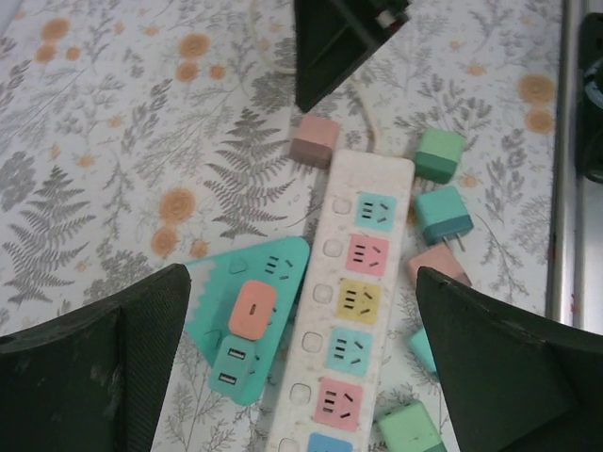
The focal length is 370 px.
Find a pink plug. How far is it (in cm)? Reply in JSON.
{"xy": [252, 309], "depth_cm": 27.8}
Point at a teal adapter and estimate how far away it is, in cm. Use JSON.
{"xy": [233, 365], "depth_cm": 26.4}
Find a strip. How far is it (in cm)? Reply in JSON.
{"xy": [332, 221], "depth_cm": 34.2}
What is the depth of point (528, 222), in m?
0.35
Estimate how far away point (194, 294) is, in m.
0.32
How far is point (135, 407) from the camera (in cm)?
10.3
